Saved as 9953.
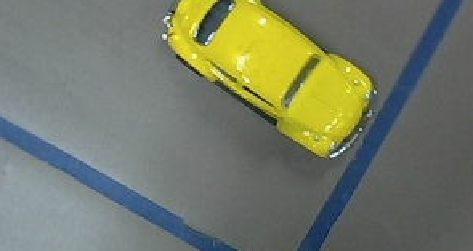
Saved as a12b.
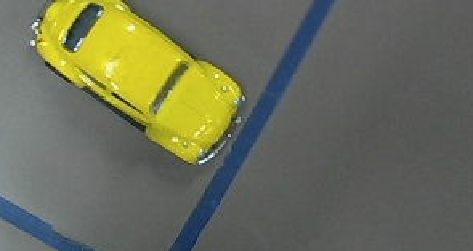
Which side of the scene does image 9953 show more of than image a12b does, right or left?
Left.
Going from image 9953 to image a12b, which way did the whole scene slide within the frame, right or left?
Left.
